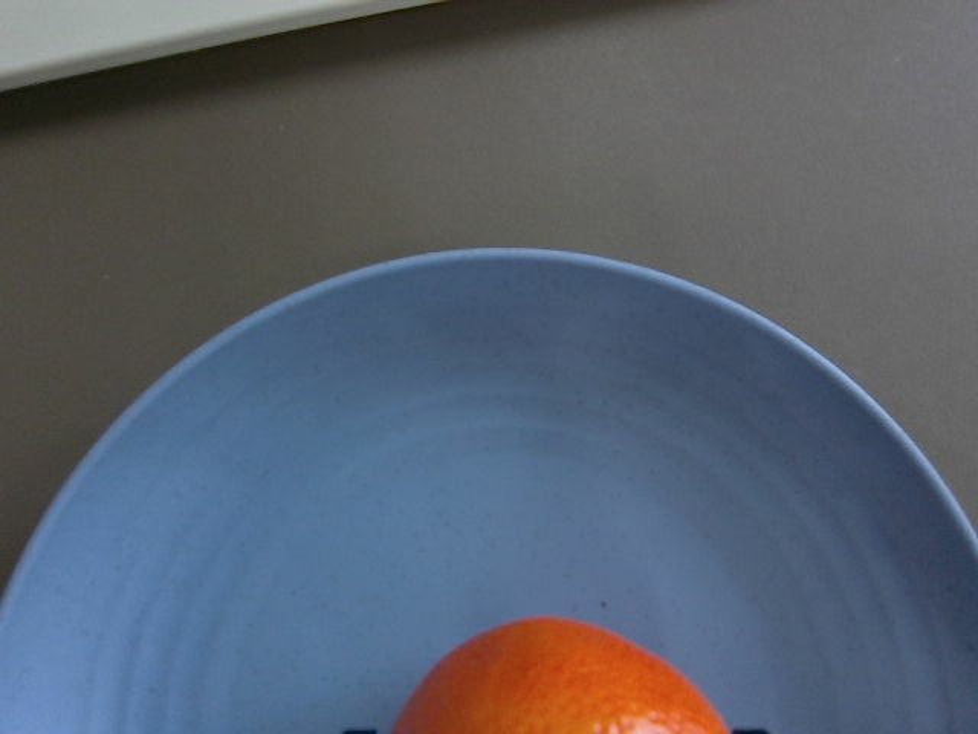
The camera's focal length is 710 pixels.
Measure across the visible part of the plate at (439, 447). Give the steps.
Real span ~ 19.6 cm
Edge pixels: (61, 491), (948, 491)
Apparent span = 948 - 61 = 887 px
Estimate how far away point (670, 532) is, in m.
0.181
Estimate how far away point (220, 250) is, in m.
0.195
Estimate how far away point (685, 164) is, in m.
0.200
